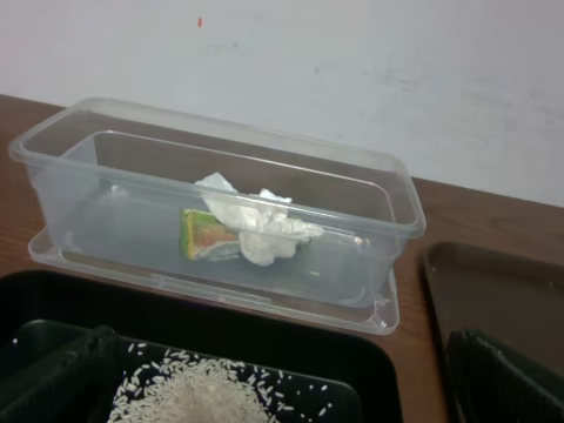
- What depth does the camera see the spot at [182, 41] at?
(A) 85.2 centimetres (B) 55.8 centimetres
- (B)
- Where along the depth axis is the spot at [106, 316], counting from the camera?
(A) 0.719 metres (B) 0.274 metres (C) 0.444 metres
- (B)
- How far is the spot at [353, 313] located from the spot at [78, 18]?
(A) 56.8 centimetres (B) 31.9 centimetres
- (A)
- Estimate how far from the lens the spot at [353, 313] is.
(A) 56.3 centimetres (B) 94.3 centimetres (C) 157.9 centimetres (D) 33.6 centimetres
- (D)
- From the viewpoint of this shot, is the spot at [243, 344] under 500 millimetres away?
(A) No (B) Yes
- (B)
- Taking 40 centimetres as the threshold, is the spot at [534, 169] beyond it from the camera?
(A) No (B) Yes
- (B)
